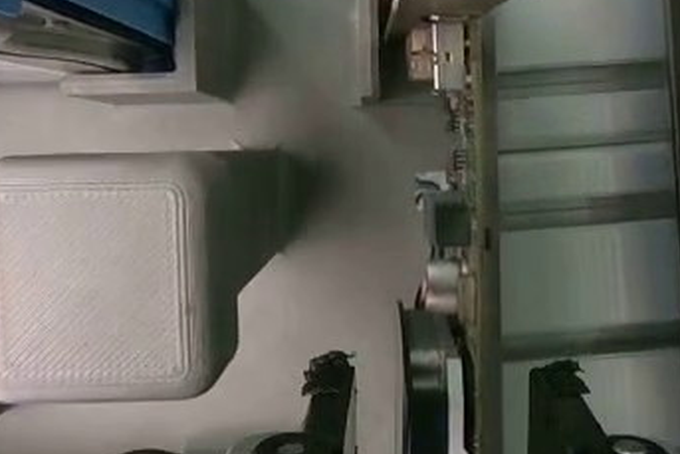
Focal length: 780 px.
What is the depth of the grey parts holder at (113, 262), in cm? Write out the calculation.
Actual size ~ 2.8 cm
Opposite edges: (128, 156), (135, 399)
Size in pixels = sqrt((135 - 128)**2 + (399 - 156)**2) = 243 px
Distance from the camera = focal length * actual size / size in pixels = 780 * 2.8 / 243 = 9.0 cm
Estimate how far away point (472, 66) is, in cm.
15.1
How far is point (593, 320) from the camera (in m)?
0.24
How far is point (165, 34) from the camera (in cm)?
18.5
